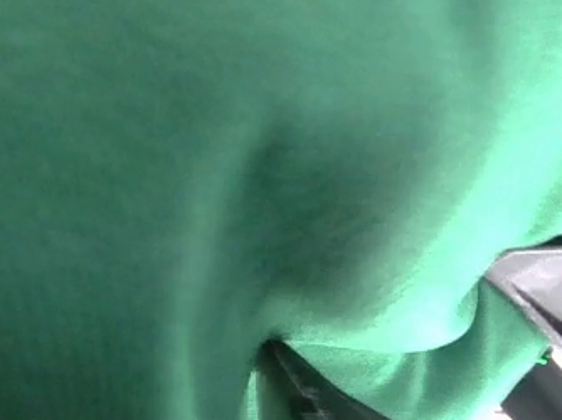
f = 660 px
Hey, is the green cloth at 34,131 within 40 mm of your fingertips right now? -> no
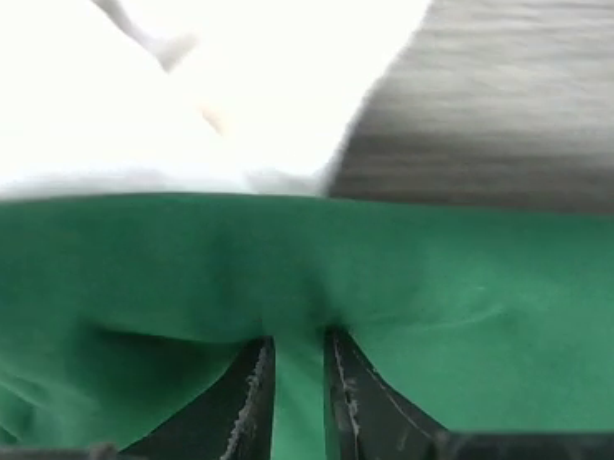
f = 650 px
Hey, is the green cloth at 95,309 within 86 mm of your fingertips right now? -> yes
